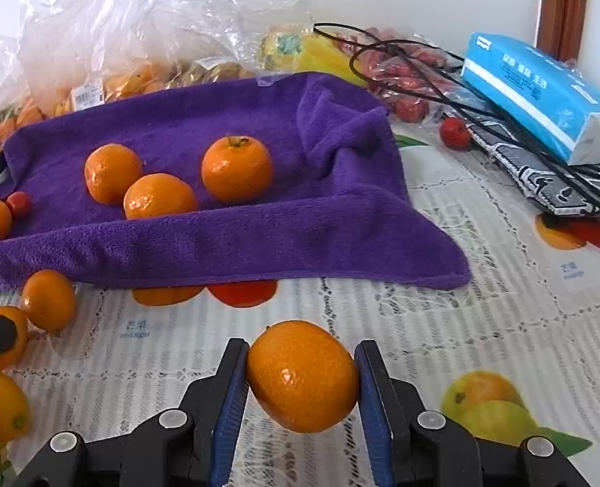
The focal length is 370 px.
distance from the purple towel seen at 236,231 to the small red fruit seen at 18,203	200 mm
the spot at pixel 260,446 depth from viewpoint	128 mm
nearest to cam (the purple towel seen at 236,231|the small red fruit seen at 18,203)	The purple towel
